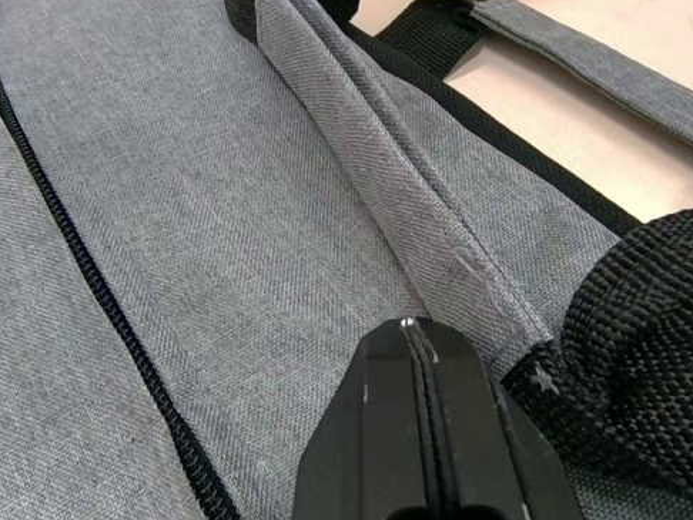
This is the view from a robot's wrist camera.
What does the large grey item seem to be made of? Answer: It seems to be made of woven fabric.
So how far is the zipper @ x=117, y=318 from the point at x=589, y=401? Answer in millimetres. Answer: 81
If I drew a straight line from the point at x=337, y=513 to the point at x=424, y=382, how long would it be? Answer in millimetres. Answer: 21
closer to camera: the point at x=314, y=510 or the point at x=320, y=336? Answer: point at x=314, y=510
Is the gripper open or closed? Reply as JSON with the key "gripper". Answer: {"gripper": "closed"}
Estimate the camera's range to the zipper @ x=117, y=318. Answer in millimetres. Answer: 103
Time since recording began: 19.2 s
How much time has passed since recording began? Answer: 19.2 seconds have passed since recording began.
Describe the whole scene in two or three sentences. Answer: A grey fabric item with black trim and a long black zipper fills most of the view, lying on a pale surface. Black woven webbing is bunched up on the right, and a grey strap crosses the top right corner. The dark tip of a gripper reaches in from the bottom edge, close to a raised fold in the fabric.
